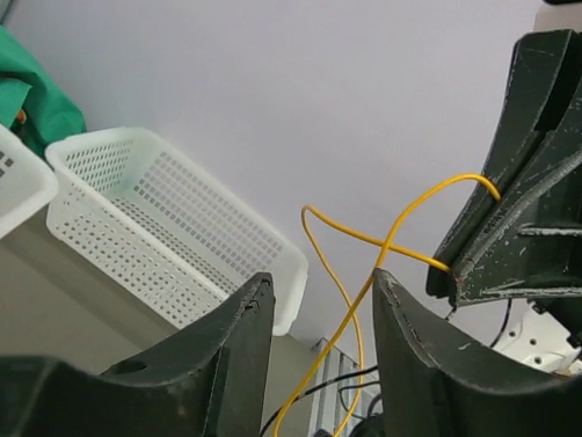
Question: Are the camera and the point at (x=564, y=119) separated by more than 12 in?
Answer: nope

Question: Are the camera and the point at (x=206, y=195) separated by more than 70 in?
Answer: nope

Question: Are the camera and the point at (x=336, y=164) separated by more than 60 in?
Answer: nope

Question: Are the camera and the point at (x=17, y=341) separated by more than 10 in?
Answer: yep

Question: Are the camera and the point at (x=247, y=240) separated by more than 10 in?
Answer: yep

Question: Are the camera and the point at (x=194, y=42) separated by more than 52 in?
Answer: nope

